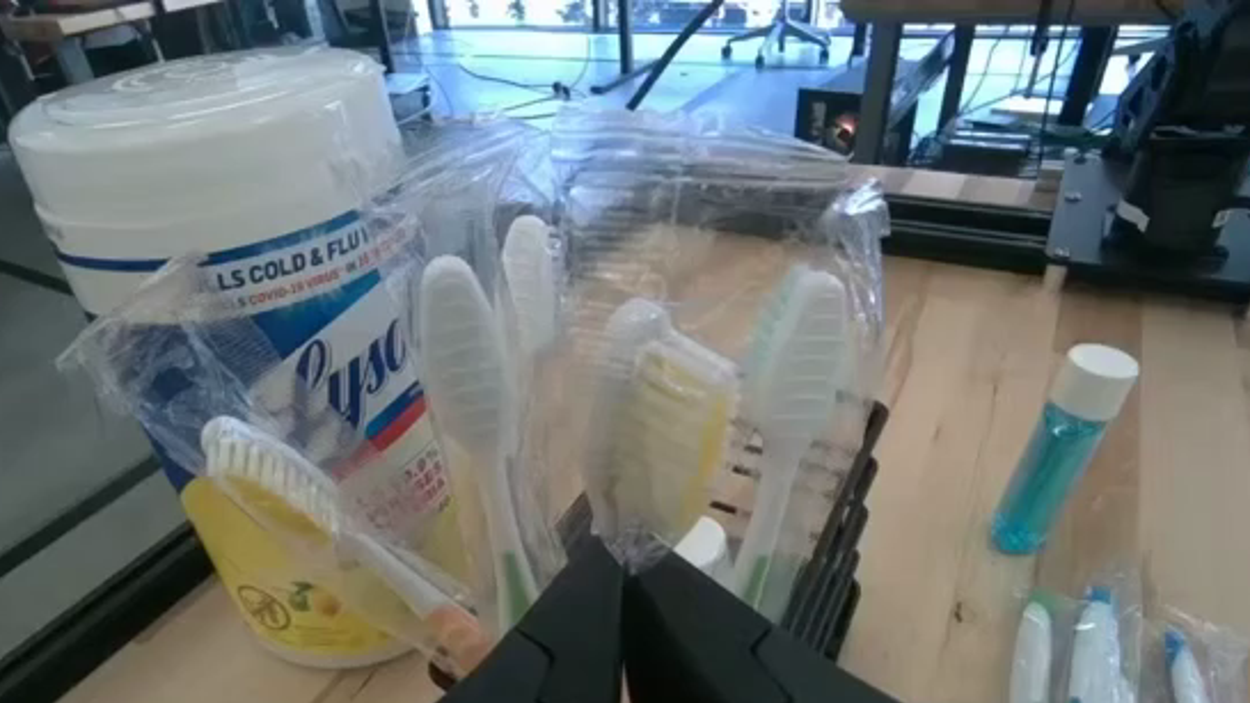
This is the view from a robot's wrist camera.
**Question:** Planning a pinch grasp on the small bottle: how wide is it?
**Answer:** 22 millimeters.

**Question:** Figure out the length of the small bottle.
**Answer:** 92 millimeters.

**Question:** What's the range from the camera to the small bottle?
**Answer:** 267 millimeters.

